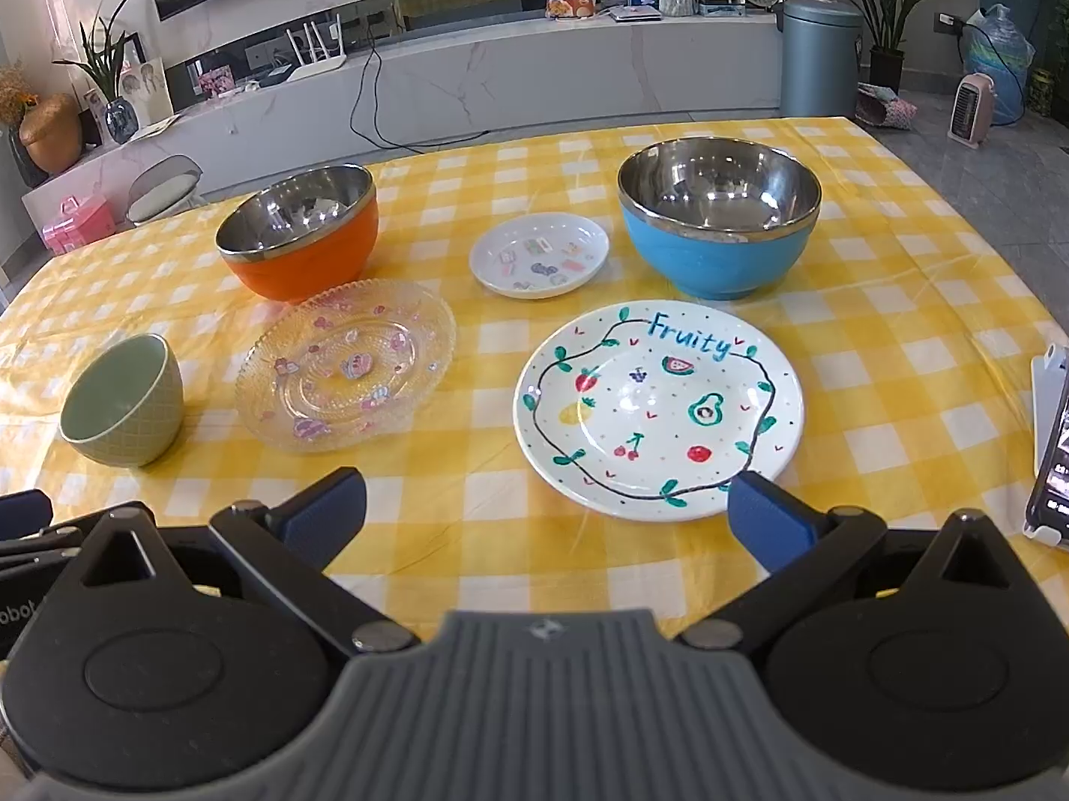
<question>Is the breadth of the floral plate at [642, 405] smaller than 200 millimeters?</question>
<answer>Yes</answer>
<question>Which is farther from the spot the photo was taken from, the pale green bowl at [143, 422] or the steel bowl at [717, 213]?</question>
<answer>The steel bowl</answer>
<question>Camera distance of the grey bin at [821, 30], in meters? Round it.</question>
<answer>~1.26 meters</answer>
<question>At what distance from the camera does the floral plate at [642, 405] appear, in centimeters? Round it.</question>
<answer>~28 centimeters</answer>
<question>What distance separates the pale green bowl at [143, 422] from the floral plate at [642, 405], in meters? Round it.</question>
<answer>~0.29 meters</answer>
